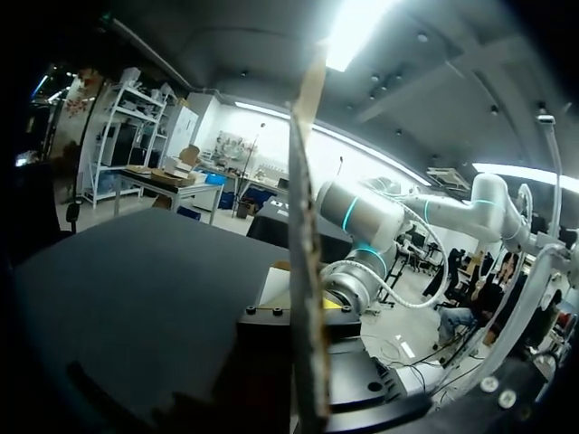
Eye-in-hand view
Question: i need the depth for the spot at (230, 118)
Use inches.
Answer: Somewhere near 163.4 in.

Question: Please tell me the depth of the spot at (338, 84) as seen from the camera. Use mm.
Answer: Roughly 2956 mm.

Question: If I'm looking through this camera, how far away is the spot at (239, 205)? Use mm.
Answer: 3618 mm.

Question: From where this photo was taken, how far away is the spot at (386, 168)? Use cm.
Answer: Estimated at 493.9 cm.

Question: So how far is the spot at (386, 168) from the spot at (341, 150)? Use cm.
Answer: Roughly 147.8 cm in a straight line.

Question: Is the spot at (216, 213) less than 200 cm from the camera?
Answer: no

